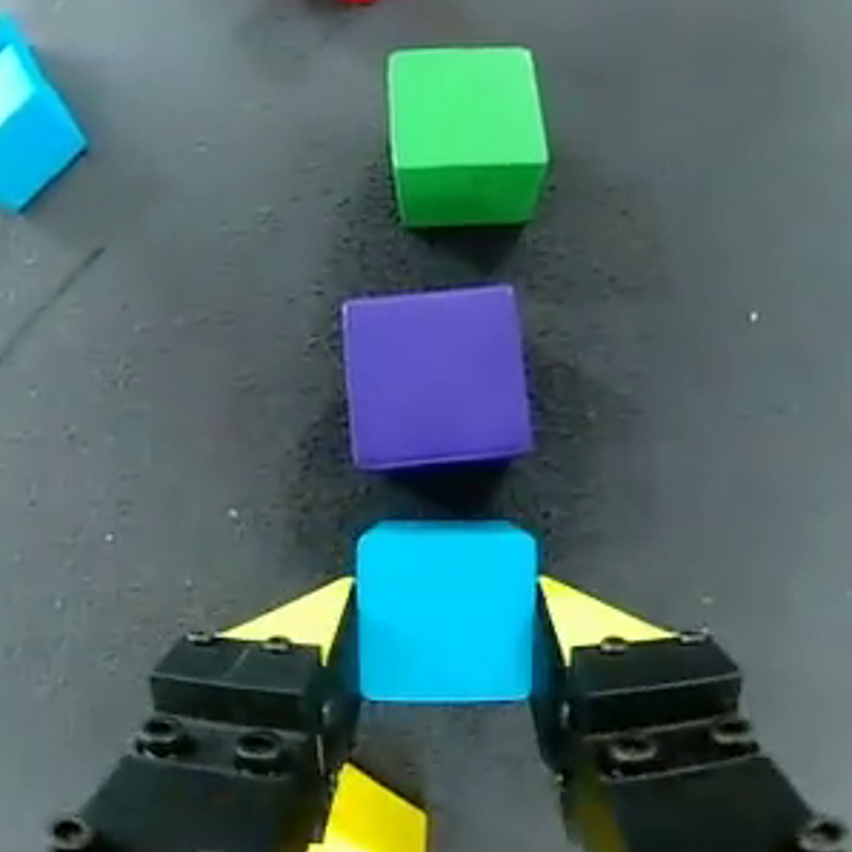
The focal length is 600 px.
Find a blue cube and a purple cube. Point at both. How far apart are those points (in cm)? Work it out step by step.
Blue cube: at (444, 613), depth ≈ 9.9 cm
Purple cube: at (438, 378), depth ≈ 10.1 cm
Gap in the image plane ≈ 4.1 cm
Depth gap = 10.1 − 9.9 = 0.2 cm
Distance = √(gap in the image plane² + depth gap²) = √(4.1² + 0.2²) = 4.1 cm
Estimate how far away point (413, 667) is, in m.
0.10
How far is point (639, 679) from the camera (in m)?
0.07
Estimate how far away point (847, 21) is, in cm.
15.7
